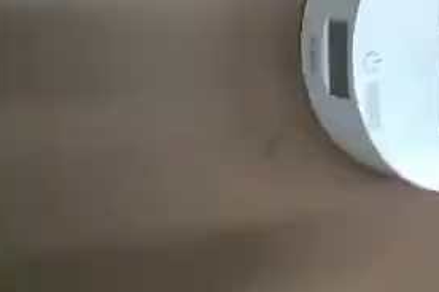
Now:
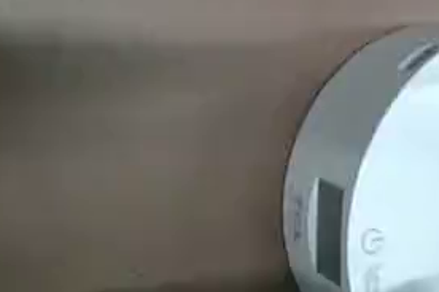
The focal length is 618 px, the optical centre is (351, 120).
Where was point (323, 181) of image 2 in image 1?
[332, 21]
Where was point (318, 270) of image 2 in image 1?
[331, 92]
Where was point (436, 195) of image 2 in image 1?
[422, 33]
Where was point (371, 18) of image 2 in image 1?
out of view
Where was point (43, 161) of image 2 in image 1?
[117, 6]
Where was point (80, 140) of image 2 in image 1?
out of view
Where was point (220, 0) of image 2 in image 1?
out of view
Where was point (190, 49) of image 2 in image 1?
out of view
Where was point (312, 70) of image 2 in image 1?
out of view
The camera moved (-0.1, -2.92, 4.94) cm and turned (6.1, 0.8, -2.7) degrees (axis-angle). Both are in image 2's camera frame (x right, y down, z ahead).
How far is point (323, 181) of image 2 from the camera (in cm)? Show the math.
Match in image 1: (332, 21)
Lens distortion: small
Corrected for the turn = (332, 21) rotated by (-6.1, -0.8, 2.7) degrees = (327, 87)
Shift in y = 87 - 181 = -94 px
Pixels from centre = 87 - 120 = -33 px
Depth = (focal length · move down - pixels from centre · move ahead) / shift = (618 · (-2.92) - (-33) · 4.94) / (-94) = (-1804.56 - (-163.02)) / (-94) = -1641.54 / (-94) = 17.5 cm
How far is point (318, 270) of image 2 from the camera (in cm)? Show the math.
Match in image 1: (331, 92)
Lens distortion: small
Corrected for the turn = (331, 92) rotated by (-6.1, -0.8, 2.7) degrees = (322, 157)
Shift in y = 157 - 270 = -113 px
Pixels from centre = 157 - 120 = 37 px
Depth = (focal length · move down - pixels from centre · move ahead) / shift = (618 · (-2.92) - 37 · 4.94) / (-113) = (-1804.56 - 182.78) / (-113) = -1987.34 / (-113) = 17.6 cm
